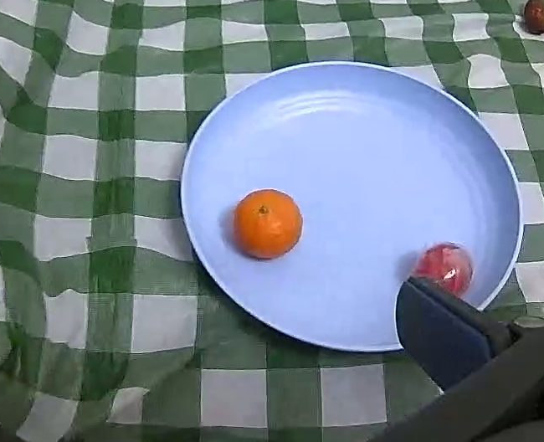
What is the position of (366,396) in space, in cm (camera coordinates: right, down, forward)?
(5.0, 9.1, 31.2)

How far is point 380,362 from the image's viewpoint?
320 mm

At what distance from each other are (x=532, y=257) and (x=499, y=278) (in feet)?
0.164

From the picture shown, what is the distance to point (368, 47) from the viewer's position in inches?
17.63

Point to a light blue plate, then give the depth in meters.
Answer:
[384,108], 0.406 meters

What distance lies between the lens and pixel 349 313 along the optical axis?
0.332 metres

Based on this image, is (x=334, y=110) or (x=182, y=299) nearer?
(x=182, y=299)

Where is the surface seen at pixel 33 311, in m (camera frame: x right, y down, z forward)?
(-0.114, 0.047, 0.284)

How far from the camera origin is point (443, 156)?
1.278 feet

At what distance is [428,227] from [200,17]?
0.237 m

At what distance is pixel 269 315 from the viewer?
1.068 feet

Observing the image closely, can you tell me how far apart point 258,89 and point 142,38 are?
0.369 ft

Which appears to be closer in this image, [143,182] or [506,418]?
[506,418]

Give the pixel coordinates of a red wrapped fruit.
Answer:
(443, 265)

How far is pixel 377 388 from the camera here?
31.4 centimetres

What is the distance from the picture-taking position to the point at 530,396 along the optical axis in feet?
0.263

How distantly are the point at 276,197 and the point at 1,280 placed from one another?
15.1 centimetres

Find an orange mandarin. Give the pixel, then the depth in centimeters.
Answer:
(268, 224), 33.1 centimeters

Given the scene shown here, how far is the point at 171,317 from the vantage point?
31.7cm

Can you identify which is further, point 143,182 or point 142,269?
point 143,182
